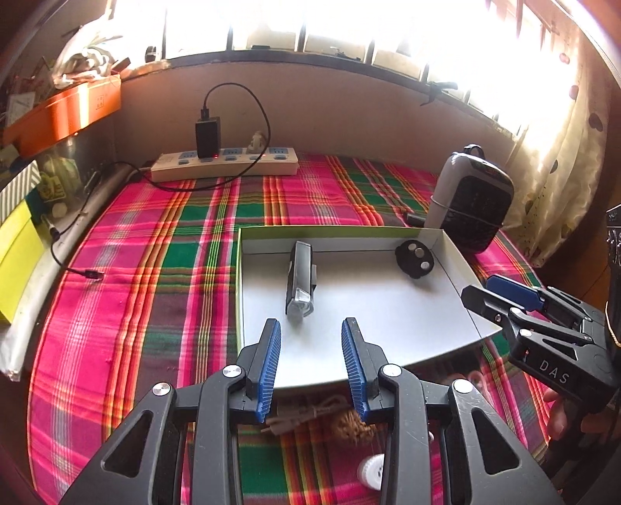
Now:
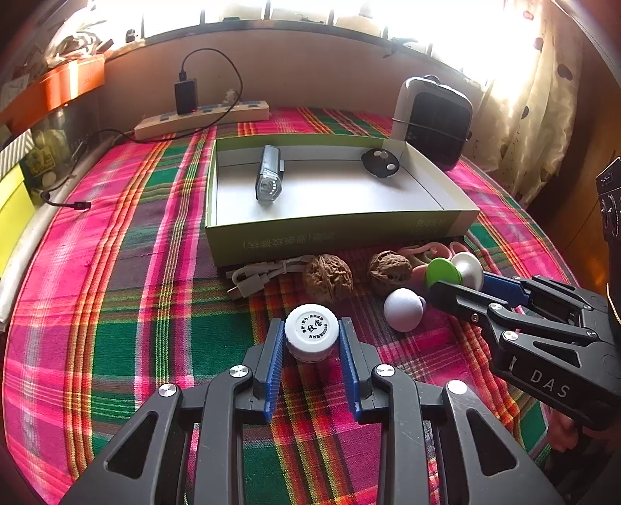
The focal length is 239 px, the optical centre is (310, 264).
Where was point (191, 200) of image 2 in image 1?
[215, 302]
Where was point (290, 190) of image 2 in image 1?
[321, 299]
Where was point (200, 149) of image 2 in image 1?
[222, 216]
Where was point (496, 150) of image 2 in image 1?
[521, 205]
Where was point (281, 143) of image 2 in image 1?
[312, 235]
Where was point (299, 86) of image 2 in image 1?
[330, 132]
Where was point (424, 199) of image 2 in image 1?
[454, 304]
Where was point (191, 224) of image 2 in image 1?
[217, 339]
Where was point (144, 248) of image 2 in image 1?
[169, 359]
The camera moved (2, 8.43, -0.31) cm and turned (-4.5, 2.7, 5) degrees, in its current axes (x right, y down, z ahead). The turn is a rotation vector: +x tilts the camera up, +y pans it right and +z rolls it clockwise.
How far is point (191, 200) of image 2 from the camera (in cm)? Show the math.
Same point in image 1: (215, 302)
Lens distortion: too large to triangulate
Depth ~ 19.7 cm
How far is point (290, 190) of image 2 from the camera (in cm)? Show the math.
Same point in image 1: (321, 299)
Lens distortion: small
Corrected for the turn = (321, 299) rotated by (4.5, -2.7, -5) degrees = (312, 279)
Disparity in y = 279 - 190 = 89 px
Pixels from centre = 279 - 264 = 15 px
Depth = (focal length * move down - pixels from centre * move ahead) / disparity = (239 * 8.43 - 15 * (-0.31)) / 89 = (2014.77 - (-4.65)) / 89 = 2019.42 / 89 = 22.7 cm
